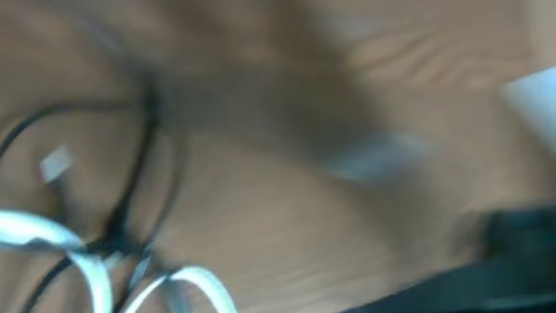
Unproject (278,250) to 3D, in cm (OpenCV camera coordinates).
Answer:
(0.0, 6.5, 37.1)

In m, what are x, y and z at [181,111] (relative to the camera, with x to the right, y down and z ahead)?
(-0.058, -0.027, 0.320)

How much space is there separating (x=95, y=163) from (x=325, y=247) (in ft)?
0.66

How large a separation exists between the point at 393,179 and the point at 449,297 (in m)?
0.36

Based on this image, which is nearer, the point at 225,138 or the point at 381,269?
the point at 225,138

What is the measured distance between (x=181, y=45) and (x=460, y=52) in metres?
0.41

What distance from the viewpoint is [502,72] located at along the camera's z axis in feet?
2.40

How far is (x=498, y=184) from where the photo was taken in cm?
68.3

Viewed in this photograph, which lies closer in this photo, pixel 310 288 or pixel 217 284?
pixel 217 284

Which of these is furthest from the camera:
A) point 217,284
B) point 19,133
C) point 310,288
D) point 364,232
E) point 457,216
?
point 457,216

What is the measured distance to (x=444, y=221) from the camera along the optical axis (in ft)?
1.85

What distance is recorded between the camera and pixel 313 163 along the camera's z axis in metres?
0.41

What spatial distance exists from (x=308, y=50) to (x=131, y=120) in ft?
0.58

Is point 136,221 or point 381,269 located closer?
point 136,221

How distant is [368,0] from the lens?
0.49 m

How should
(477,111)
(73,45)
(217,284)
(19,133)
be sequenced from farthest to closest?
1. (477,111)
2. (217,284)
3. (73,45)
4. (19,133)

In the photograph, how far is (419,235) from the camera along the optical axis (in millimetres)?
522

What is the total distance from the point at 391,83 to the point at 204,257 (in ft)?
0.90

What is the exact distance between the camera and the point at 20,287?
23.7 centimetres

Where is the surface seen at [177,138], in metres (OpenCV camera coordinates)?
(-0.059, -0.011, 0.315)

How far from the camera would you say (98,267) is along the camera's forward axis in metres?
0.27

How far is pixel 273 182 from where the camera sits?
375mm

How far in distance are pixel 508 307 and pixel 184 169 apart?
21.3 centimetres
